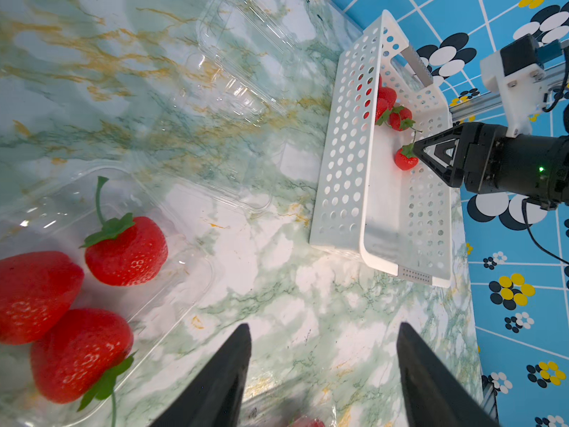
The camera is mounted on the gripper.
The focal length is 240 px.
Getting the TCP in line with the red strawberry at pixel (79, 354) takes 124 mm to the left and 34 mm down.
The TCP reaches the container at pixel (48, 221) after a tool-frame translation of 162 mm to the left, 13 mm up and 60 mm forward.
To bring the tool in line with the white basket at pixel (383, 209), nudge it right.
The approach-axis offset between the TCP and the red strawberry at pixel (79, 354) is 14 mm.
In the pointing direction, the distance still to close between the jaws and the white basket at pixel (383, 209) is 275 mm.
